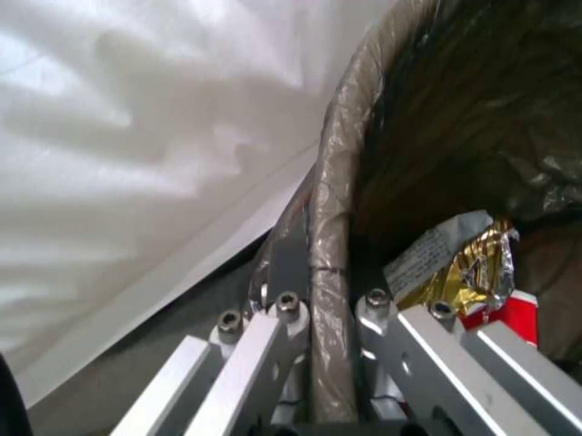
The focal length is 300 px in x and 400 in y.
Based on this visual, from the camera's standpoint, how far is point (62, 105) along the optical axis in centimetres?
18.6

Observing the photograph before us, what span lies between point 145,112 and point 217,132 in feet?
0.17

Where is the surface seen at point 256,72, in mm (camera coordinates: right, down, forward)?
(-25, -84, 226)

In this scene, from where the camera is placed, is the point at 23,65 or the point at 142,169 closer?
the point at 23,65

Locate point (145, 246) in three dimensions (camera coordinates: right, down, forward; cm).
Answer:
(-12.2, 1.7, 25.2)

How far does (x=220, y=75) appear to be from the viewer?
0.710ft

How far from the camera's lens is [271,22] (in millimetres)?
216

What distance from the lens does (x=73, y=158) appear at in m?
0.20

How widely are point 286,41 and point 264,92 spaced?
33mm

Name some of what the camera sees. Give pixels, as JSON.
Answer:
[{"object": "gold foil wrapper", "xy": [479, 266]}]

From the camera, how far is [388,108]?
0.442ft

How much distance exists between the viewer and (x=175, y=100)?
21.2 cm

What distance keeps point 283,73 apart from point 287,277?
0.536ft

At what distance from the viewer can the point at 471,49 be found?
150 millimetres

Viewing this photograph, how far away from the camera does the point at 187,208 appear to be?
25.3 cm

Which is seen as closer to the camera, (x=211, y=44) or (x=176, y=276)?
(x=211, y=44)

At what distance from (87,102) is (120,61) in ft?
0.10
